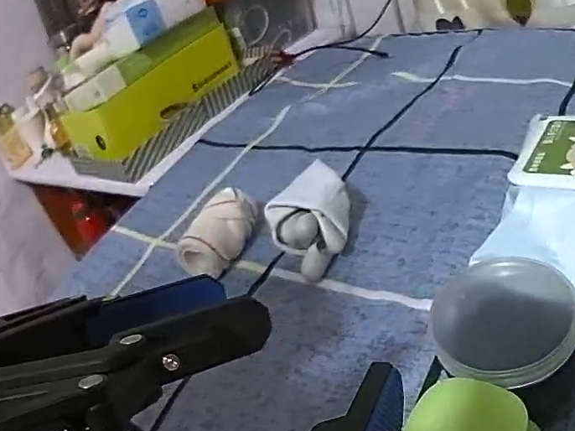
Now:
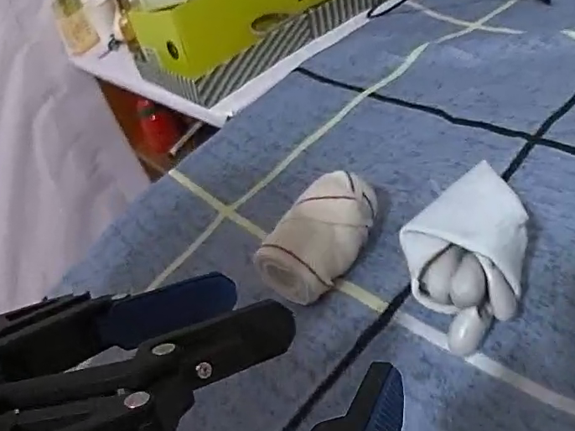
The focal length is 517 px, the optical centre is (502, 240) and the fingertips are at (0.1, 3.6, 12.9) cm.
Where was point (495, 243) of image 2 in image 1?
[322, 201]
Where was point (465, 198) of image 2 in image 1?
[304, 180]
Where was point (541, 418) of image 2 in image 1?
[365, 307]
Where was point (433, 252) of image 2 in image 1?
[284, 215]
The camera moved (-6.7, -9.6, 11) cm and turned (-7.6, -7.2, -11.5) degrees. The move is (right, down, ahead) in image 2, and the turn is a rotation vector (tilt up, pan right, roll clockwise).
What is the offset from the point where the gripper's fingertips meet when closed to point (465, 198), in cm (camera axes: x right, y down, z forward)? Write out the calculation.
Match in image 1: (304, 180)
Lens distortion: too large to triangulate
Estimated depth ~ 25.7 cm
Right of the camera = (x - centre x) * depth / focal length = (465 - 502) * 25.7 / 517 = -1.8 cm
Down from the camera = (y - centre y) * depth / focal length = (198 - 240) * 25.7 / 517 = -2.1 cm
From the fingertips = (right, down, depth) - fingertips = (-1.8, -2.1, 25.7) - (0.1, 3.6, 12.9) = (-1.9, -5.7, 12.8) cm
Between the fingers? no
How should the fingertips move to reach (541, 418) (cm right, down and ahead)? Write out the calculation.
Match in image 1: (365, 307)
Lens distortion: small
Without the rotation = (365, 307) rotated by (7.6, 7.2, 11.5) degrees = (429, 216)
Disparity in y = 216 - 418 = -202 px
Pixels from centre = 216 - 240 = -24 px
Depth = (focal length * move down - pixels from centre * move ahead) / disparity = (517 * (-9.6) - (-24) * 11) / (-202) = (-4963.2 - (-264)) / (-202) = -4699.2 / (-202) = 23.3 cm
Right of the camera ~ 1.8 cm
Down from the camera ~ 8.4 cm
From the fingertips = (right, down, depth) - fingertips = (1.8, 8.4, 23.3) - (0.1, 3.6, 12.9) = (1.7, 4.8, 10.4) cm
Between the fingers? no
